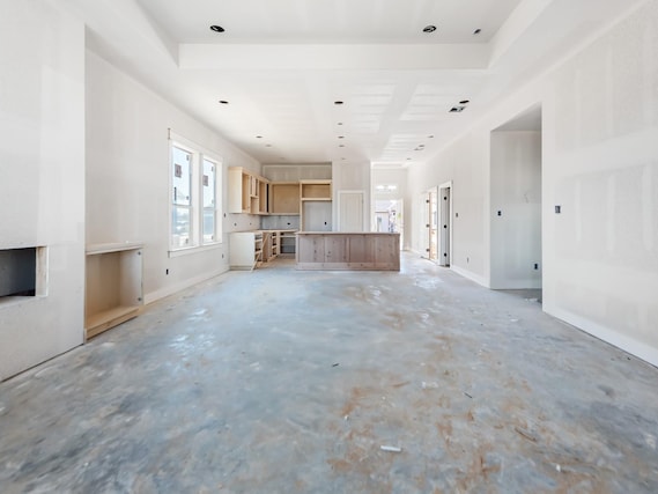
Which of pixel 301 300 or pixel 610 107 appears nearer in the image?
pixel 610 107

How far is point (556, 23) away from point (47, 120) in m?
4.61

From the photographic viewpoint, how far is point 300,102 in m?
5.07

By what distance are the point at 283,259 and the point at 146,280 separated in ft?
17.6

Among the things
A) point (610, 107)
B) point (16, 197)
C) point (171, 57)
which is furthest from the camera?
point (171, 57)

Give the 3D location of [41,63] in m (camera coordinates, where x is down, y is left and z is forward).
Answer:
(-1.49, 2.32, 2.66)

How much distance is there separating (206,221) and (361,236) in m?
3.51

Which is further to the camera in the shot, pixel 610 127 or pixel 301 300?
pixel 301 300

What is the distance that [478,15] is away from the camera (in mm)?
3298

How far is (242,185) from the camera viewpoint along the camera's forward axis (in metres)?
7.85

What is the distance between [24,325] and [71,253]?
0.68 metres

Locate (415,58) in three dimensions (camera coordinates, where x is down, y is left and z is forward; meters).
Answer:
(-2.35, -1.09, 3.89)

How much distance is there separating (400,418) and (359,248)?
5.89 metres

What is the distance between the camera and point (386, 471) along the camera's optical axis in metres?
1.44

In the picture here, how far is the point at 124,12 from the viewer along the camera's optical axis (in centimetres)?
303

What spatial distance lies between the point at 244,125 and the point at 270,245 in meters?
4.10

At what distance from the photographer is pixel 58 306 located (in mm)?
2834

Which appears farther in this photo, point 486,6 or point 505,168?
point 505,168

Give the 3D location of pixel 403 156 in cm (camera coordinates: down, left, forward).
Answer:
(-268, -222, 931)

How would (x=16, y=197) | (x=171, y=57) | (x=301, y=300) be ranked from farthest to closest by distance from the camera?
(x=301, y=300)
(x=171, y=57)
(x=16, y=197)

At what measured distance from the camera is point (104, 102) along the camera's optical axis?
3771 millimetres

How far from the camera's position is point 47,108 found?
2.72 m

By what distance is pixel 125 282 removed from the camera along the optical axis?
403 cm
